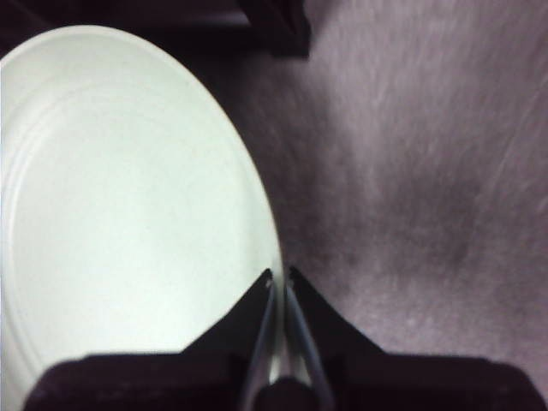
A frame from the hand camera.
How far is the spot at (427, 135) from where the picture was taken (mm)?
156 mm

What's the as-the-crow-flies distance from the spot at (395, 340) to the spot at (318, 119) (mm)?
100 mm

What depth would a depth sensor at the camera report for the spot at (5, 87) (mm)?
175 mm

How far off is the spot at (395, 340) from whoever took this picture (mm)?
159 mm

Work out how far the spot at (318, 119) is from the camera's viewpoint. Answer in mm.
173 mm

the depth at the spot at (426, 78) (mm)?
157 mm

